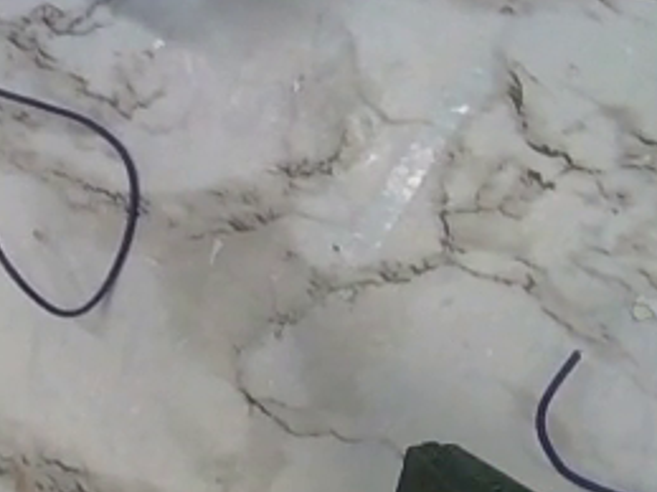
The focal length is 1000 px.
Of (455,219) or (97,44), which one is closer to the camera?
(455,219)

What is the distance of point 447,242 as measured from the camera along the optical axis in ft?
0.797

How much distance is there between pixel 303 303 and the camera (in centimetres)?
24.9

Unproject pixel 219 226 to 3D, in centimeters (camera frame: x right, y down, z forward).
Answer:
(-2.8, -0.5, 25.7)

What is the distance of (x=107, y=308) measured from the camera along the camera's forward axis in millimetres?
261

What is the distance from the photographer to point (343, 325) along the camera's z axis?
245mm

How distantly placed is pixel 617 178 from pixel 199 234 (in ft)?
0.329

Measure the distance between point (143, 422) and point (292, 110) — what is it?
0.089 metres

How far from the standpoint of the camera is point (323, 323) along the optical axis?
0.247 metres

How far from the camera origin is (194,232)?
25.8 centimetres

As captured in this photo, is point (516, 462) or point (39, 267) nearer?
point (516, 462)

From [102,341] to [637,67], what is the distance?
14.5 centimetres

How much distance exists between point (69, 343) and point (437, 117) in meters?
0.111

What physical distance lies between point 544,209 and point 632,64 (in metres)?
0.037

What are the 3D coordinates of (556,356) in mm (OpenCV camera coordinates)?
(51, 25, 233)

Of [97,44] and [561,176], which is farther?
[97,44]

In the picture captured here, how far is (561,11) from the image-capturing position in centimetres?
24.5

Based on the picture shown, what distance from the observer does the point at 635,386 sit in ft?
0.750

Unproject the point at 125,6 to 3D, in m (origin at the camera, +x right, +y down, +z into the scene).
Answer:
(-0.055, -0.065, 0.273)

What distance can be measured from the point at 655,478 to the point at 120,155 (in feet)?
0.502

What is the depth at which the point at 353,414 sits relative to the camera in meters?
0.242
